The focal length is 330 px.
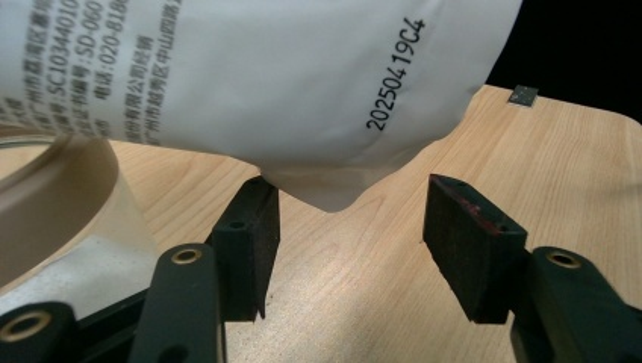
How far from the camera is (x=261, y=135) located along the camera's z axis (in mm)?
62

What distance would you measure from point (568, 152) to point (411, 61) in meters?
0.252

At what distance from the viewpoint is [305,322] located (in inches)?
5.57

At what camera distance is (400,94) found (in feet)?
0.208

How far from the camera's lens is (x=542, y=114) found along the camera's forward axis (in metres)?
0.294

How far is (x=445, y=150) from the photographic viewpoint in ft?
0.815

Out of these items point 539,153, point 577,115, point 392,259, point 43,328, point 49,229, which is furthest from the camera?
point 577,115

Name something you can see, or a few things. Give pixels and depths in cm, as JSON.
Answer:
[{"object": "pouch", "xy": [250, 74], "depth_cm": 5.7}]

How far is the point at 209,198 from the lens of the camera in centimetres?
20.6

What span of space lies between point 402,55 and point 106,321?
0.244ft

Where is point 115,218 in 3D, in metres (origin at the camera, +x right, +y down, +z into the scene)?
(-0.059, 0.010, 0.093)

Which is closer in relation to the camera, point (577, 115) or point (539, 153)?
point (539, 153)

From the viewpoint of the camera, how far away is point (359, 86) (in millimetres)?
61

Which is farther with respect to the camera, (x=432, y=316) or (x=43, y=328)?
(x=432, y=316)

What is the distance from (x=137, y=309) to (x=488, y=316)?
0.245 feet

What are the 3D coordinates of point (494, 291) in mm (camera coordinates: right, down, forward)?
(37, 23, 70)

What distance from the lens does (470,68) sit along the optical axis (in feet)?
0.213

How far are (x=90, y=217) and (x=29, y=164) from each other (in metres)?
0.017
